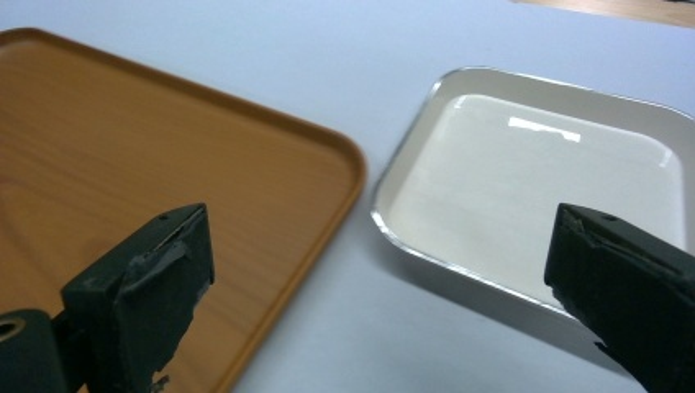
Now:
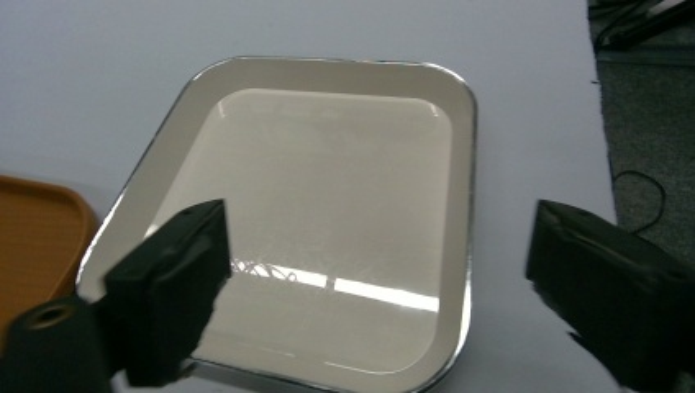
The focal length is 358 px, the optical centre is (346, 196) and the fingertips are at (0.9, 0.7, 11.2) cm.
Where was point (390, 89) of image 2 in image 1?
[622, 123]
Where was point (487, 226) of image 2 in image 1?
out of view
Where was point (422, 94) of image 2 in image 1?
[654, 133]
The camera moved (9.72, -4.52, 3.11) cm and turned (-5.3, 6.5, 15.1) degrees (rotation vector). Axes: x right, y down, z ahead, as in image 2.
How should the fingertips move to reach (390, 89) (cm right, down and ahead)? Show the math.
Match in image 1: (622, 123)
Lens distortion: small
Without the rotation = (622, 123) rotated by (5.3, -6.5, -15.1) degrees = (539, 33)
Parallax in x = 539 - 390 = 149 px
Pixels from centre = 539 - 346 = 193 px
Depth = (focal length × move right - pixels from centre × move ahead) / parallax = (358 × 9.72 - 193 × 3.11) / 149 = (3479.76 - 600.23) / 149 = 2879.53 / 149 = 19.3 cm
Right of the camera = (x - centre x) × depth / focal length = (390 - 346) × 19.3 / 358 = 2.4 cm
Down from the camera = (y - centre y) × depth / focal length = (89 - 196) × 19.3 / 358 = -5.8 cm
From the fingertips = (right, down, depth) - fingertips = (2.4, -5.8, 19.3) - (0.9, 0.7, 11.2) = (1.5, -6.5, 8.1) cm
Between the fingers? no
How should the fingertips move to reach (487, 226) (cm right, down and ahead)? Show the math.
Match in image 1: out of view, so can't triangulate
Estimated depth ≈ 15.6 cm
Right of the camera = (x - centre x) × depth / focal length = (487 - 346) × 15.6 / 358 = 6.1 cm
Down from the camera = (y - centre y) × depth / focal length = (226 - 196) × 15.6 / 358 = 1.3 cm
From the fingertips = (right, down, depth) - fingertips = (6.1, 1.3, 15.6) - (0.9, 0.7, 11.2) = (5.2, 0.6, 4.4) cm
Between the fingers? no
